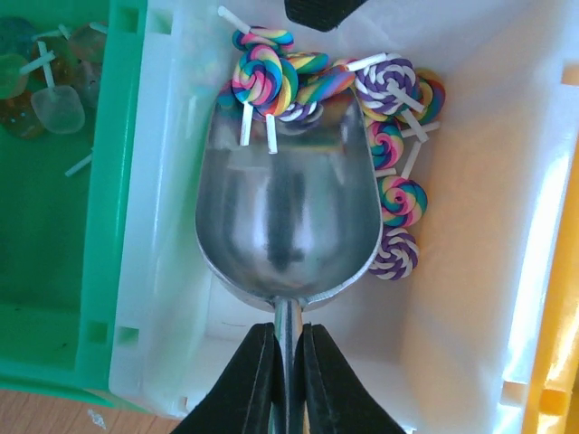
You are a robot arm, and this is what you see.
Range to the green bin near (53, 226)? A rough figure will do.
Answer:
Roughly 176 millimeters
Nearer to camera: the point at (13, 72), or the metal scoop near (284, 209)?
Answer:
The metal scoop near (284, 209)
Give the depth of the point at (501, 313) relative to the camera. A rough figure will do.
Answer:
Roughly 103 millimeters
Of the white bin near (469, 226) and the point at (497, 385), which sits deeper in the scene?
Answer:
The white bin near (469, 226)
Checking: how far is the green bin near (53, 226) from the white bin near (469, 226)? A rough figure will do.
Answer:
Roughly 189 millimeters
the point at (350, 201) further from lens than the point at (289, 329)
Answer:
Yes
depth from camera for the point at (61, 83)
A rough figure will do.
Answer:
Roughly 167 millimeters
